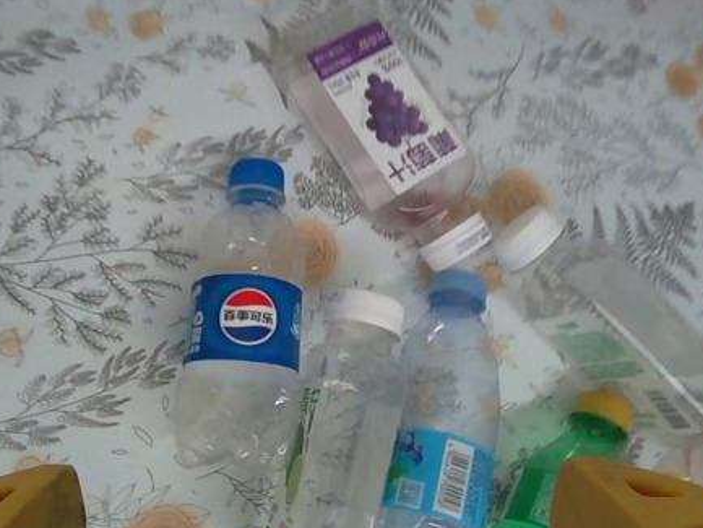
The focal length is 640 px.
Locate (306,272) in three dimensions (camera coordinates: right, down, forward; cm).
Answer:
(-2.6, 0.5, 36.5)

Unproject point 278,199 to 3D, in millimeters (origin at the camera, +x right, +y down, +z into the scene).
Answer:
(-39, -35, 340)

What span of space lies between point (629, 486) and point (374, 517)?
8.75 inches

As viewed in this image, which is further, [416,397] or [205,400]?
[416,397]

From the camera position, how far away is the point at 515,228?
363 mm

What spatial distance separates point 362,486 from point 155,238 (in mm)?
169

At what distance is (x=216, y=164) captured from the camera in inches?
14.21

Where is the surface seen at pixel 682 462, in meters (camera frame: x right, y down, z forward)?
(0.203, 0.122, 0.407)

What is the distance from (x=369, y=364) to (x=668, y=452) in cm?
21.7

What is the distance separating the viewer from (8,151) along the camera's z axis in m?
0.327

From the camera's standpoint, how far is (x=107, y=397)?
1.050ft

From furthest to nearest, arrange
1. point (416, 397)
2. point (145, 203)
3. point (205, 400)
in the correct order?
point (145, 203) → point (416, 397) → point (205, 400)

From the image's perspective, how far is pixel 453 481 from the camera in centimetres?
29.0

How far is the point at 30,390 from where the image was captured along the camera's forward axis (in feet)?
1.014

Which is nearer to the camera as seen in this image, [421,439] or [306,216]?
[421,439]

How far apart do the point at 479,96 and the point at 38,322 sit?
30.1 cm

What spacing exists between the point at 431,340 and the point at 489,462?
6.7 centimetres

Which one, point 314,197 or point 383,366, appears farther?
point 314,197

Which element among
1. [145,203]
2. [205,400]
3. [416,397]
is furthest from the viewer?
[145,203]

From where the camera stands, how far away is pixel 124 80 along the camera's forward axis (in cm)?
35.4

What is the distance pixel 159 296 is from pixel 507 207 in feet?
0.730

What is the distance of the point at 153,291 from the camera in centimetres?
33.7

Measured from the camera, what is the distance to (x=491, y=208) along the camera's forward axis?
0.411 metres
